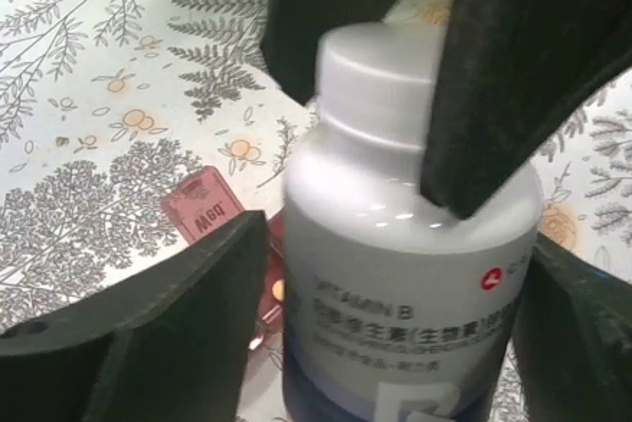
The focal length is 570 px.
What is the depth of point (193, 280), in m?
0.106
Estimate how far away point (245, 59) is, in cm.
32.7
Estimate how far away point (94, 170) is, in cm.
28.5
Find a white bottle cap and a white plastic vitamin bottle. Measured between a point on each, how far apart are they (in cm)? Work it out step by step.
White bottle cap: pixel (376, 66), depth ≈ 8.7 cm
White plastic vitamin bottle: pixel (402, 291), depth ≈ 9.3 cm
Gap in the image plane ≈ 3.6 cm
Depth gap = 9.3 − 8.7 = 0.6 cm
Straight-line distance = √(gap in the image plane² + depth gap²) = √(3.6² + 0.6²) = 3.6 cm
